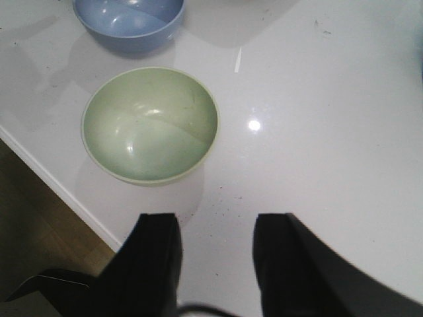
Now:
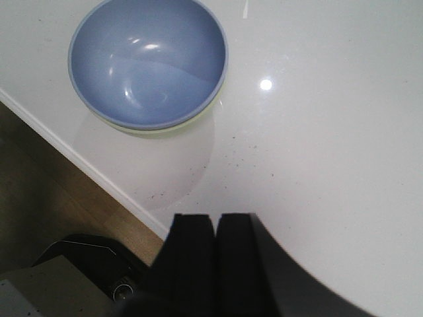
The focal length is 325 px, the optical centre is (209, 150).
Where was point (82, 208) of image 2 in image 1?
[63, 241]
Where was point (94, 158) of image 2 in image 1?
[88, 200]
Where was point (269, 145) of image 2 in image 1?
[254, 197]
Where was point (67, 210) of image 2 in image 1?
[46, 242]
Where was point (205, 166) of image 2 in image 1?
[193, 214]
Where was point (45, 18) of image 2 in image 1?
[53, 66]
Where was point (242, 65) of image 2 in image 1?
[232, 121]
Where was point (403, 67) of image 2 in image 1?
[375, 133]
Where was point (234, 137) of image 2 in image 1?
[221, 188]
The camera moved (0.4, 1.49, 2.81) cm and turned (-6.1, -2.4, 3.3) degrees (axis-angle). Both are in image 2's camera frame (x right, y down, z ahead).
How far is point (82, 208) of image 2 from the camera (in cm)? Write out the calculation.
Same point in image 1: (63, 241)
Lens distortion: small
With the camera's turn undone = (63, 241) rotated by (6.1, 2.4, -3.3) degrees = (87, 211)
Disparity in x = 87 - 82 = 5 px, too small to triangulate
Depth: about 110.7 cm
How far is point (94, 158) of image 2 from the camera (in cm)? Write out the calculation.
Same point in image 1: (88, 200)
Lens distortion: small
With the camera's turn undone = (88, 200) rotated by (6.1, 2.4, -3.3) degrees = (107, 171)
Disparity in x = 107 - 94 = 13 px
Pixels from centre = 107 - 209 = -102 px
Depth = (focal length * move right - pixels from centre * move ahead) / disparity = (325 * 0.4 - (-102) * 2.81) / 13 = (130 - (-286.62)) / 13 = 416.62 / 13 = 32.0 cm
